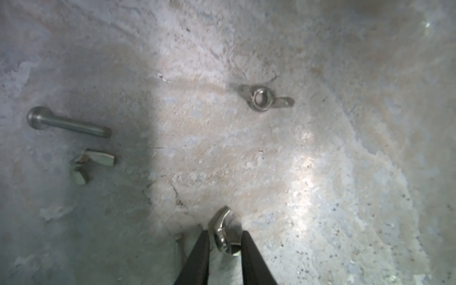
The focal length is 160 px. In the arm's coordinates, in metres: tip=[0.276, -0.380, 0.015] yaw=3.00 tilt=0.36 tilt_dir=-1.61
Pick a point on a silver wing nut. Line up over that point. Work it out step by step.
Silver wing nut: pixel (220, 229)
Going straight down, the gripper lands at: (226, 229)
Gap right in the image ≈ -0.004 m
Gap up in the image ≈ 0.000 m
Image right, in the arm's axes = (cos(yaw), sin(yaw)) = (cos(3.00), sin(3.00)) = (-0.990, 0.141)
Image up, in the arm's axes = (-sin(yaw), cos(yaw)) = (-0.141, -0.990)
Move = gap right × image right + gap up × image up = -0.004 × (-0.990, 0.141) + 0.000 × (-0.141, -0.990) = (0.004, -0.001) m
New position = tip + move = (0.276, -0.380) + (0.004, -0.001) = (0.280, -0.381) m
Length of the move = √(0.004² + (-0.001)²) = 0.004 m
Lined up before the move (within 0.02 m)? 0.004 < 0.02, so yes
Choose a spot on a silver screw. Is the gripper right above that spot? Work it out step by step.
Silver screw: pixel (67, 123)
Going straight down, the gripper lands at: (226, 229)
Gap right in the image ≈ -0.092 m
Gap up in the image ≈ 0.063 m
Image right, in the arm's axes = (cos(yaw), sin(yaw)) = (cos(3.00), sin(3.00)) = (-0.990, 0.141)
Image up, in the arm's axes = (-sin(yaw), cos(yaw)) = (-0.141, -0.990)
Move = gap right × image right + gap up × image up = -0.092 × (-0.990, 0.141) + 0.063 × (-0.141, -0.990) = (0.082, -0.075) m
New position = tip + move = (0.276, -0.380) + (0.082, -0.075) = (0.358, -0.455) m
Length of the move = √(0.082² + (-0.075)²) = 0.111 m
Lined up (within 0.02 m)? 0.111 ≥ 0.02, so no
